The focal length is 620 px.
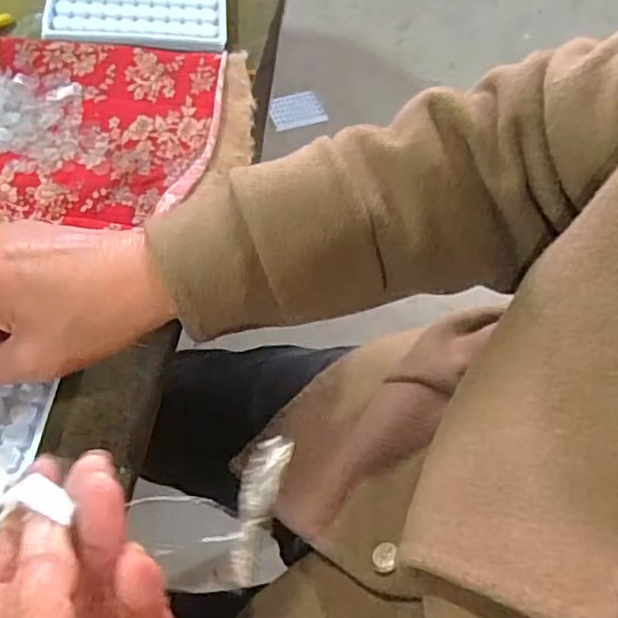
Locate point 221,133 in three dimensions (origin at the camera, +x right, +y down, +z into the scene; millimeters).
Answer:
(-56, -114, 393)

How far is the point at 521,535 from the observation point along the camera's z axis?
22.9cm

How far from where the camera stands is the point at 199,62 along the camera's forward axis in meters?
0.412

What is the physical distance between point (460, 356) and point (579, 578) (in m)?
0.206

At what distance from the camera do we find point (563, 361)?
0.232m

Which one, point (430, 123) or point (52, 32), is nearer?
point (430, 123)

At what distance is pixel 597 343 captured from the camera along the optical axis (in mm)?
218

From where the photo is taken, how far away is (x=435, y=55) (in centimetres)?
149.1

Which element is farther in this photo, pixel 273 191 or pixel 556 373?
pixel 273 191

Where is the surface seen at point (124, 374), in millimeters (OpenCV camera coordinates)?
(-99, 35, 333)

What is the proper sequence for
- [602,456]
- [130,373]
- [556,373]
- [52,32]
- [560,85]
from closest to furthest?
1. [602,456]
2. [556,373]
3. [560,85]
4. [130,373]
5. [52,32]

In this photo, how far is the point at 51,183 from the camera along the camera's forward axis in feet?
1.175

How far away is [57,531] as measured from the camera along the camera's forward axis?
0.217m

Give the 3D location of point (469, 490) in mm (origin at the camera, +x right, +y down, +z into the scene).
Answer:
(60, 68, 250)

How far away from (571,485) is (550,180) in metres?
0.140

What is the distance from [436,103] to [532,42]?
1.496 metres

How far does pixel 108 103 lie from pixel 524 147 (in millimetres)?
258

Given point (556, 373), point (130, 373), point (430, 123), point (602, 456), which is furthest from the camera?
point (130, 373)

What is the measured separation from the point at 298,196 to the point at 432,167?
0.067 m

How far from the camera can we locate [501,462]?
0.251 meters

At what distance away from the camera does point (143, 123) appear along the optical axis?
0.388 meters

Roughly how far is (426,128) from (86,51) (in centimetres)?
24.8
